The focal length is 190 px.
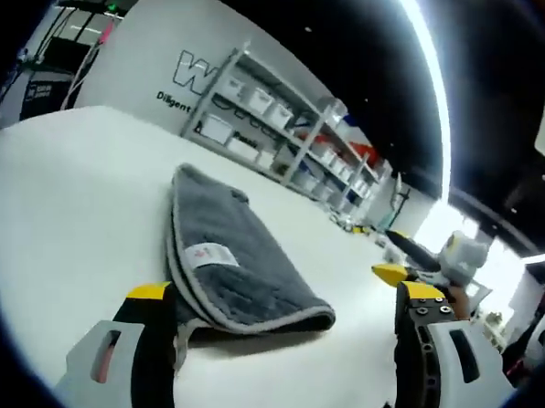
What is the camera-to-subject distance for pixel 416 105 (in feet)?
7.32

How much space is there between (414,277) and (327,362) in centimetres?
15.1

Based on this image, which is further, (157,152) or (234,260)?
(157,152)

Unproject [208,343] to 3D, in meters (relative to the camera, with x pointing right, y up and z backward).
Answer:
(-0.052, -0.109, -0.117)

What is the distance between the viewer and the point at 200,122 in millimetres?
2209

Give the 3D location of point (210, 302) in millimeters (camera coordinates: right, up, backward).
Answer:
(-45, -71, -121)

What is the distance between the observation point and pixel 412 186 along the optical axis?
504.8cm

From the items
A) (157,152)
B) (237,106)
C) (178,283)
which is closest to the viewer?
(178,283)

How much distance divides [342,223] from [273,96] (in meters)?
2.35

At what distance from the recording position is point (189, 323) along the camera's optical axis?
103mm

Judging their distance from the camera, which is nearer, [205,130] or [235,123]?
[205,130]

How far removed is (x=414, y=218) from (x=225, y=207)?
6.13m

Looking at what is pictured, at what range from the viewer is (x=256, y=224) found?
1.114 feet

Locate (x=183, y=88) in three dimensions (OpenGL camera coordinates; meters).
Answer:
(-1.209, 1.512, -2.046)

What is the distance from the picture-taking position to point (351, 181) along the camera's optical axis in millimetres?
3651

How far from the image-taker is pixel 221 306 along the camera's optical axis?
0.13 metres

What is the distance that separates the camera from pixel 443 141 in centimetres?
194.7

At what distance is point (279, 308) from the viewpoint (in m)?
0.15

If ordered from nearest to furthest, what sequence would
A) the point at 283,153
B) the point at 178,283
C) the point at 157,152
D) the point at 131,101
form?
1. the point at 178,283
2. the point at 157,152
3. the point at 131,101
4. the point at 283,153

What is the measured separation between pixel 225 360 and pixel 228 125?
98.83 inches

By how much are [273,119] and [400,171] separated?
15.174ft

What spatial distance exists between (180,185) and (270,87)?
2777 mm

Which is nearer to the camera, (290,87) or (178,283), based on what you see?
(178,283)
